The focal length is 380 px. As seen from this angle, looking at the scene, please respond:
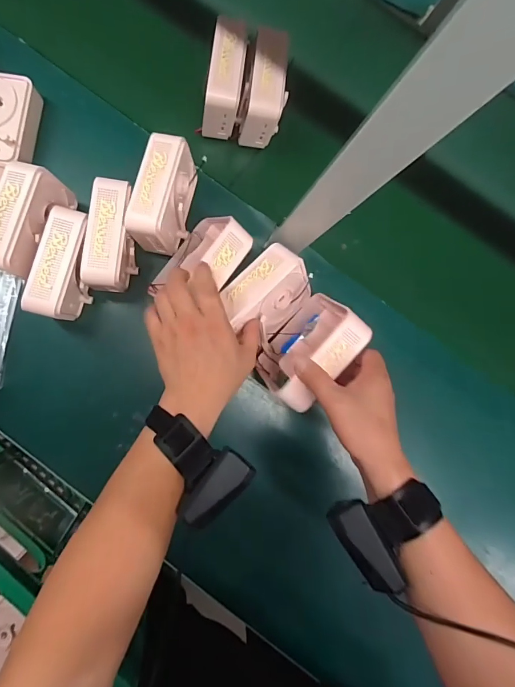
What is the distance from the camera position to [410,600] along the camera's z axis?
1.193 feet

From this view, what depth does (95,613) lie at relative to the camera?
0.29 metres

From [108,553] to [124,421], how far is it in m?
0.20

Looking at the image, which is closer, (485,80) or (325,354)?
(485,80)

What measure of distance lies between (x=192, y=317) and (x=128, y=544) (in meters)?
0.20

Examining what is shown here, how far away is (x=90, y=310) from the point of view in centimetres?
48.7

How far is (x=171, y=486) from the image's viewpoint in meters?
0.34

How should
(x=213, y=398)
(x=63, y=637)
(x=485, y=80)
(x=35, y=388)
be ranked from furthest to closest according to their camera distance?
(x=35, y=388) > (x=213, y=398) > (x=63, y=637) > (x=485, y=80)

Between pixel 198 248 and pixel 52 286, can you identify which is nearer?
pixel 52 286

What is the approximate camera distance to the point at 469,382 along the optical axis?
0.56 metres

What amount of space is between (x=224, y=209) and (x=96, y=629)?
449 mm

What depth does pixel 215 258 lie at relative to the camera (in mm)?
417

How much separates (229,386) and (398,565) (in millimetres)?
201

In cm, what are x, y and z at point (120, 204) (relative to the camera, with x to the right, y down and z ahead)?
(-15.8, -16.1, 39.9)

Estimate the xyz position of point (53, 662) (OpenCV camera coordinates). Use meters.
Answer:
(-0.137, 0.205, 0.269)

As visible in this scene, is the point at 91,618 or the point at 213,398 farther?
the point at 213,398

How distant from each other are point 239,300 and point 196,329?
0.07m

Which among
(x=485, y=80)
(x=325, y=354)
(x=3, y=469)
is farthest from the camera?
(x=3, y=469)

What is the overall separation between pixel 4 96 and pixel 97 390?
406 mm

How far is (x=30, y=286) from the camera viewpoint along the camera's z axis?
38.2cm

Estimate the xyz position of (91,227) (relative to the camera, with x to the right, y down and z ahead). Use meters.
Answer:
(-0.188, -0.132, 0.391)

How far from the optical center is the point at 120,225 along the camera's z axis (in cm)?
40.0

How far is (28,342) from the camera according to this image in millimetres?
472
